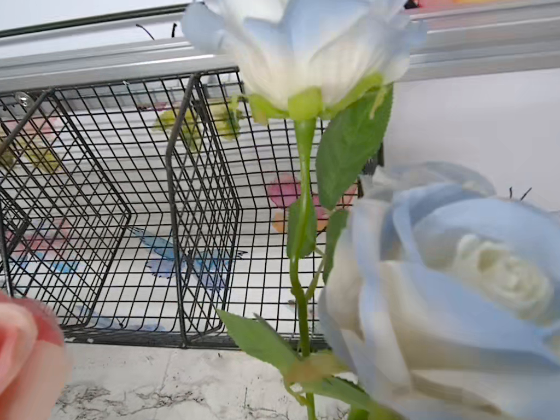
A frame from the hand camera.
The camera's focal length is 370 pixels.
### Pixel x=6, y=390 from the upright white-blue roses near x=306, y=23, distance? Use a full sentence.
The segment joining pixel x=6, y=390 and the upright white-blue roses near x=306, y=23 has a length of 132 millimeters.

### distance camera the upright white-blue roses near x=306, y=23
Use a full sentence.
The upright white-blue roses near x=306, y=23 lie at roughly 115 millimeters from the camera.

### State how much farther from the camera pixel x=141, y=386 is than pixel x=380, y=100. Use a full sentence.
The depth of pixel x=141, y=386 exceeds that of pixel x=380, y=100 by 372 millimeters.

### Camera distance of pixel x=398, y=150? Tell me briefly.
The depth of pixel x=398, y=150 is 320 millimeters.

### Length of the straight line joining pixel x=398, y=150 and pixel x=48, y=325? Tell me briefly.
The estimated distance from pixel x=48, y=325 to pixel x=398, y=150 is 281 millimeters.

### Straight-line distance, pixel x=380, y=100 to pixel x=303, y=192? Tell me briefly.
distance from pixel x=380, y=100 to pixel x=303, y=192 is roughly 47 millimeters

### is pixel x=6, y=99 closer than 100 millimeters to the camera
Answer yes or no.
No.

